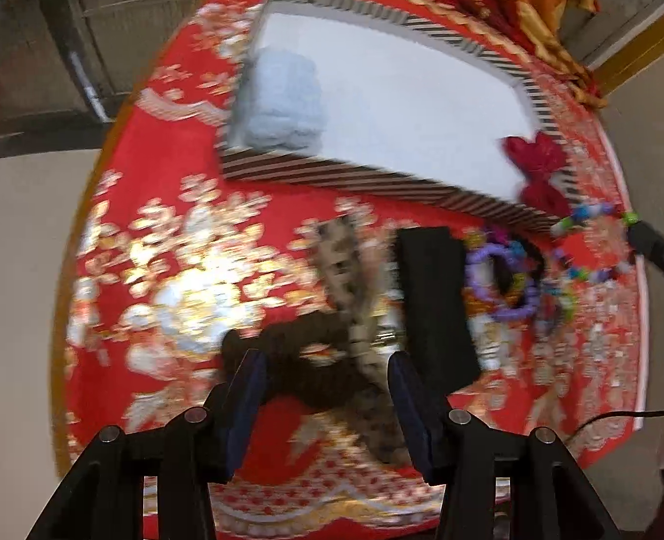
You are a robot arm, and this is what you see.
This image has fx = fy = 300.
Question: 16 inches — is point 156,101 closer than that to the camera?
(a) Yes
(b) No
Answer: (a)

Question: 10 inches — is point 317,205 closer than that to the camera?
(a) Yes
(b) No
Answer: (a)

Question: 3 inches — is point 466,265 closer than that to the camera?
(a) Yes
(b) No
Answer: (b)

